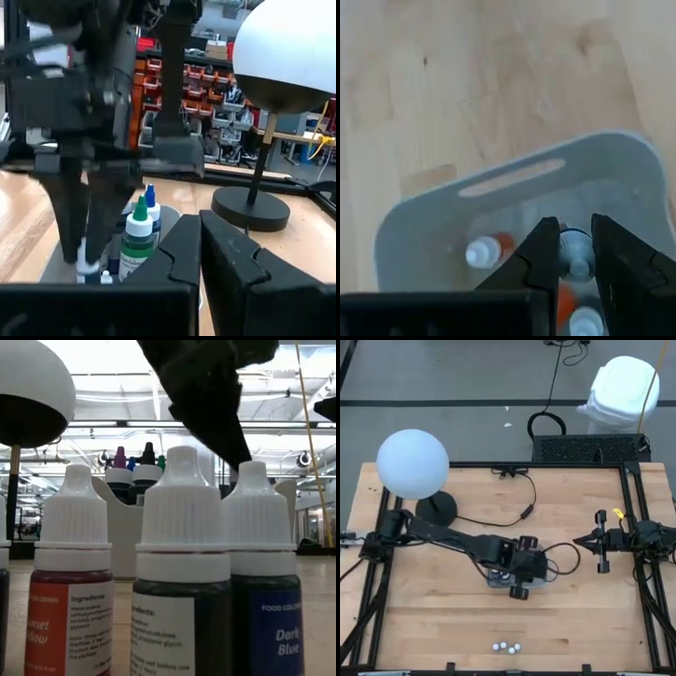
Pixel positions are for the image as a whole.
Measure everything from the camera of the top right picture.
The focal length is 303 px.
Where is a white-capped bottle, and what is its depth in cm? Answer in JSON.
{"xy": [573, 254], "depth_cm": 9.3}
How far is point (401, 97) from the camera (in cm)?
25.6
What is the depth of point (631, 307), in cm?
6.8
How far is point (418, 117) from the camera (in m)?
0.25
